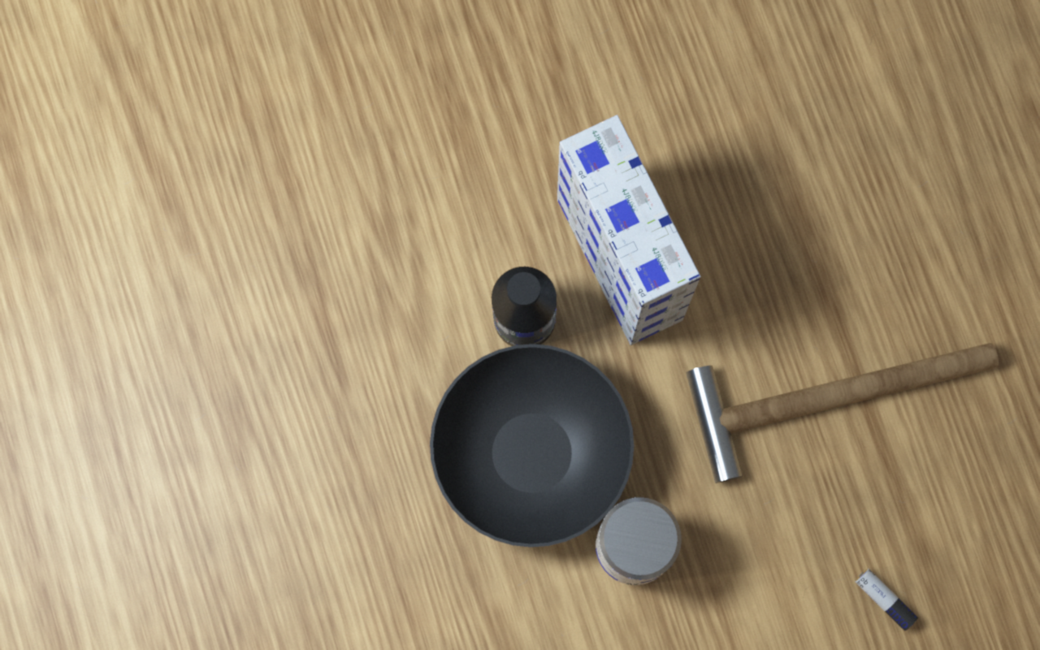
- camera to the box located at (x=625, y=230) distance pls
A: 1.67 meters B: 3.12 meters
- A: 1.67 meters
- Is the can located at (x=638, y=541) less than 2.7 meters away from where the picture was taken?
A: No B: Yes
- B: Yes
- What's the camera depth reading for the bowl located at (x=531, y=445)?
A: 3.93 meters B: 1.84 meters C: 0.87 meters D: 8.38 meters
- B: 1.84 meters
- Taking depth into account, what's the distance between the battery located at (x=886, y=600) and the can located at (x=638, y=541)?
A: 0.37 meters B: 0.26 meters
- B: 0.26 meters
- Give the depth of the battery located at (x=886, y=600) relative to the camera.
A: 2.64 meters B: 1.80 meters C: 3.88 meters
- B: 1.80 meters
